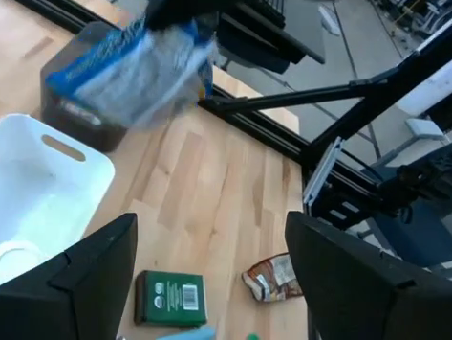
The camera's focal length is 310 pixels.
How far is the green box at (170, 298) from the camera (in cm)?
38.2
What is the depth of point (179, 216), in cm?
47.1
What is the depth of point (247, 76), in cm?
232.1
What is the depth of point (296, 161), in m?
0.70
